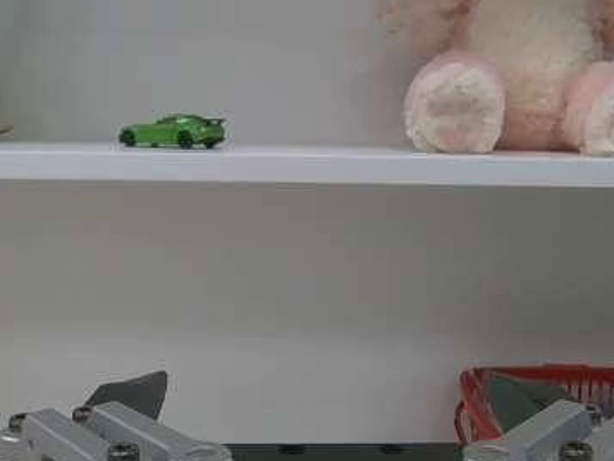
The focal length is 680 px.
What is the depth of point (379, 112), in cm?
66.3
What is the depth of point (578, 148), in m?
0.498
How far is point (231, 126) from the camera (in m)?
0.668
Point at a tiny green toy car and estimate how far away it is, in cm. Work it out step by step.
Location: (179, 129)
Edges: (123, 129), (224, 132)
Apparent span = √((224 - 123)² + (132 - 129)²) = 101 px
Actual span ≈ 7.8 cm
Depth = focal length × actual span / apparent span = 680 × 7.8 / 101 = 52.5 cm
